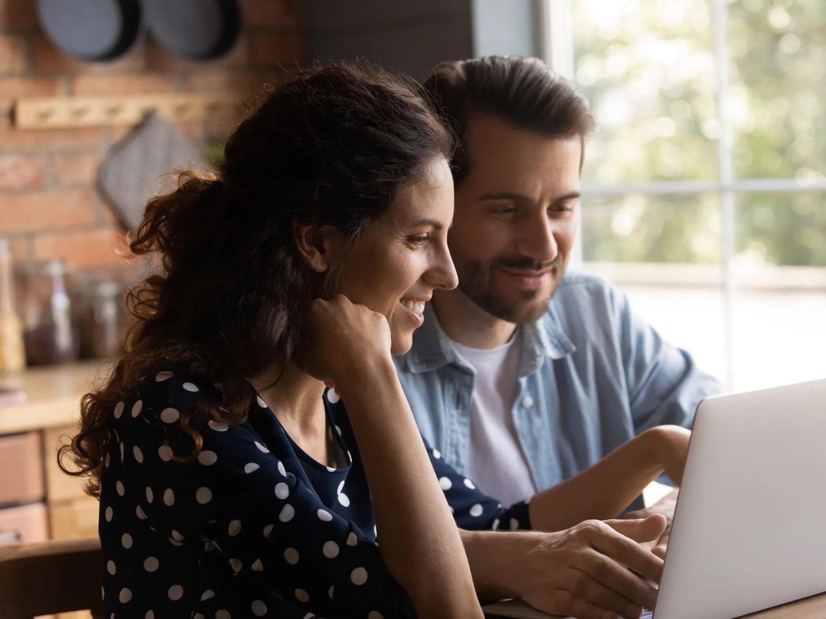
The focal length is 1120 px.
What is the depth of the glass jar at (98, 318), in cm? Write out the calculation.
Edge pixels: (96, 278), (98, 359)
Physical size ~ 20.0 cm
Apparent size = sqrt((98 - 96)**2 + (359 - 278)**2) = 81 px
Distance from the camera = focal length * physical size / apparent size = 1120 * 20.0 / 81 = 276.5 cm
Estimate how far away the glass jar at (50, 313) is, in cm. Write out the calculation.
Edge pixels: (42, 262), (53, 364)
Physical size ~ 24.9 cm
Apparent size = sqrt((53 - 42)**2 + (364 - 262)**2) = 103 px
Distance from the camera = focal length * physical size / apparent size = 1120 * 24.9 / 103 = 270.8 cm
